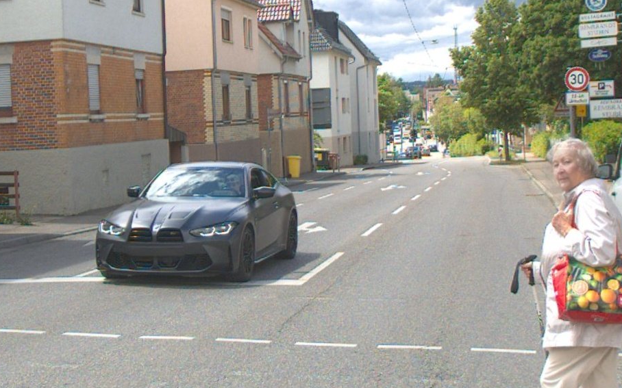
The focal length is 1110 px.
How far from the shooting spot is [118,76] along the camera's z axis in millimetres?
31766

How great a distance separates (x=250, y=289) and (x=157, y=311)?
88.1 inches

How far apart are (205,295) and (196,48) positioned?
102 feet

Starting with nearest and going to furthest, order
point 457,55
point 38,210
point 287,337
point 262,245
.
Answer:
point 287,337
point 262,245
point 38,210
point 457,55

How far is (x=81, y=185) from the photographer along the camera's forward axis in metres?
28.4

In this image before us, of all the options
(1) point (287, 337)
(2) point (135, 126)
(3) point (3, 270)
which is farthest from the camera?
(2) point (135, 126)

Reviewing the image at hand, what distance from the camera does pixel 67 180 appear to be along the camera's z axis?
2791 centimetres

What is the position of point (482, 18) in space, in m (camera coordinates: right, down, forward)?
(11.63, -11.38, 76.24)

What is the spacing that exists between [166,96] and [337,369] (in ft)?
117

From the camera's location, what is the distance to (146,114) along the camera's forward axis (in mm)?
34224

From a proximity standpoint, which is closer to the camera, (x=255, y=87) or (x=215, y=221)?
(x=215, y=221)

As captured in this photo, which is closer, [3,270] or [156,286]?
[156,286]

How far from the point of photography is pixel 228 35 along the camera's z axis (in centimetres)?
4585

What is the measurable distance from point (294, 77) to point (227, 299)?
4874 centimetres

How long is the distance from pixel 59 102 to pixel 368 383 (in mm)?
21718

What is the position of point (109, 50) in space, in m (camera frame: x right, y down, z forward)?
(-5.73, -3.89, 31.16)

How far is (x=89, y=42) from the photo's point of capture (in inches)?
1154

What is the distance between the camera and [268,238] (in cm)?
1478

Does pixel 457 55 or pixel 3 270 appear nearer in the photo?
pixel 3 270

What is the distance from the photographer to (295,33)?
59761 mm

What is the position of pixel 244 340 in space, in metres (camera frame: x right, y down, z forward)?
(-0.55, 1.17, 9.28)

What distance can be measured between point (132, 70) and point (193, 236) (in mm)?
20726

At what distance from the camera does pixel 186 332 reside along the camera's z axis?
32.1ft
